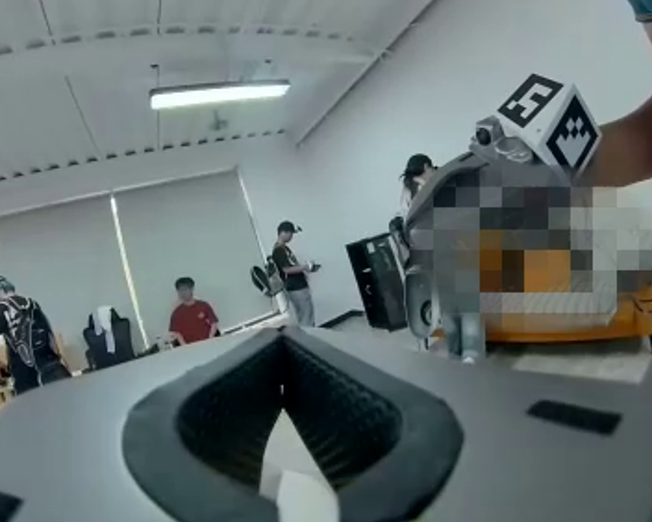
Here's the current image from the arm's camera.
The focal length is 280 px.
### Could you tell me how far apart the surface at (297,62) and the surface at (330,178) really are? Roughly is fine.
They're about 162 centimetres apart.

### need distance the surface at (147,126) to the surface at (413,136)
Roughly is fine.
roughly 267 centimetres

### Let me know the depth of the surface at (147,126). Roughly is fine.
Depth: 221 centimetres.

### Please report the distance between the lens and the surface at (65,47). Roughly is fine.
Depth: 89 centimetres.

